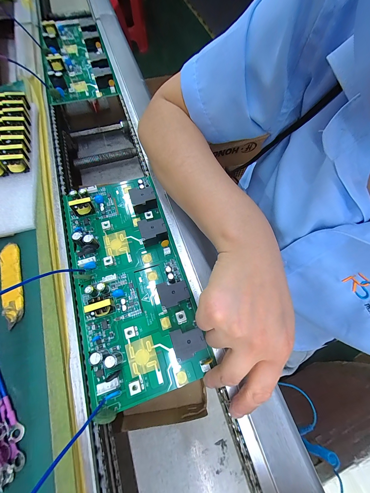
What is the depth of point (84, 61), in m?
0.382
